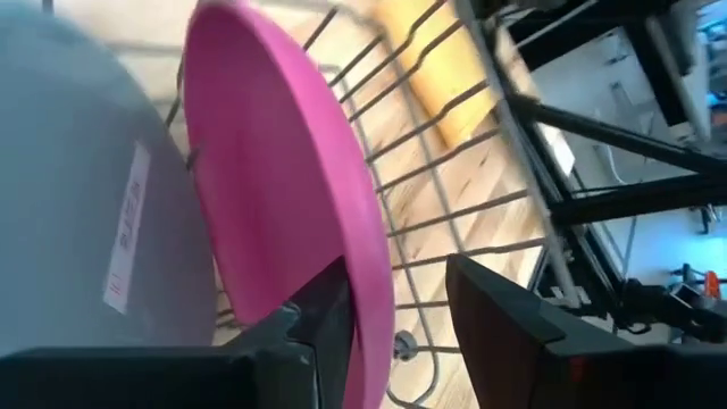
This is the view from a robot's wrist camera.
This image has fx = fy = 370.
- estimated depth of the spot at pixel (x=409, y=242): 406 mm
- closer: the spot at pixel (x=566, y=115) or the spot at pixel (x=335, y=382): the spot at pixel (x=335, y=382)
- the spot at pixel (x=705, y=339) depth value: 641 mm
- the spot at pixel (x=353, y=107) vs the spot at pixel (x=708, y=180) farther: the spot at pixel (x=708, y=180)
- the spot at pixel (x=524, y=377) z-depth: 64 mm
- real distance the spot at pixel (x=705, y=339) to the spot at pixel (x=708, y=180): 326 mm
